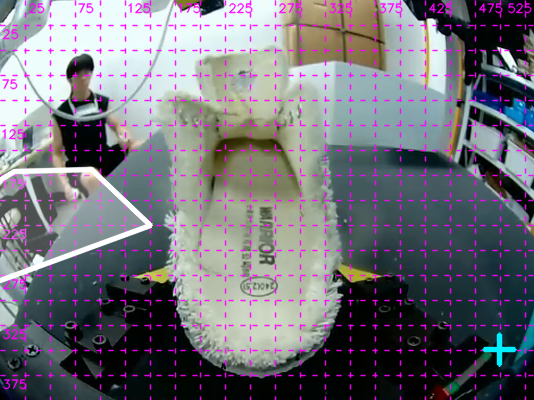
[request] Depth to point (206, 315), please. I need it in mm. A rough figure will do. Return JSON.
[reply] {"value_mm": 74}
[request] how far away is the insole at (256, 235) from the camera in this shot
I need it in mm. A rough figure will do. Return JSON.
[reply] {"value_mm": 122}
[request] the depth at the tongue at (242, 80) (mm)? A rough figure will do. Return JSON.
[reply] {"value_mm": 142}
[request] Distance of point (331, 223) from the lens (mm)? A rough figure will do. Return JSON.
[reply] {"value_mm": 93}
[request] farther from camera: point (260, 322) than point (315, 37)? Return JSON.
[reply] {"value": false}
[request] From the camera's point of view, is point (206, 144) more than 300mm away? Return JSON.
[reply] {"value": false}
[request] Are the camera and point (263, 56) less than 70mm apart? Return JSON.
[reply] {"value": false}
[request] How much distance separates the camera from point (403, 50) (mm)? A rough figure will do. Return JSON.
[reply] {"value_mm": 989}
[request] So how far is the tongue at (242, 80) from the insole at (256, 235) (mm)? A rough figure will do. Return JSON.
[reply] {"value_mm": 118}
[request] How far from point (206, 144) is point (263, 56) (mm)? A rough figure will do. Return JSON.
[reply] {"value_mm": 84}
